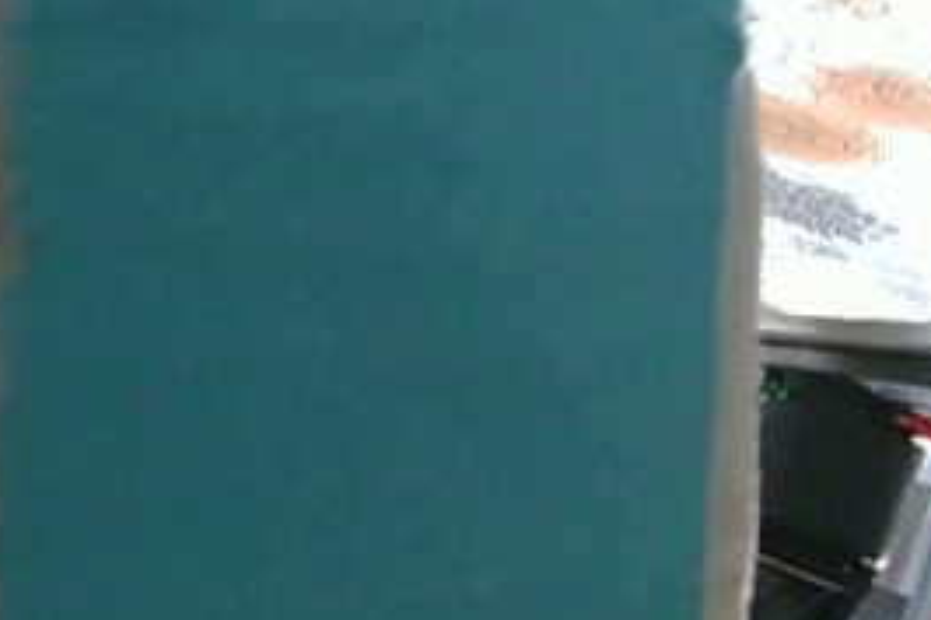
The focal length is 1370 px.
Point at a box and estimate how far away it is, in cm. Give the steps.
Position in the image: (365, 281)
Edges: (0, 235), (721, 254)
Apparent span = √((721 - 0)² + (254 - 235)²) = 721 px
True span ≈ 2.9 cm
Depth = focal length × true span / apparent span = 1370 × 2.9 / 721 = 5.5 cm
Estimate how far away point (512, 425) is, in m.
0.06
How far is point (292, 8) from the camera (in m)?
0.05
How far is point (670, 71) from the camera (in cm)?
5.5
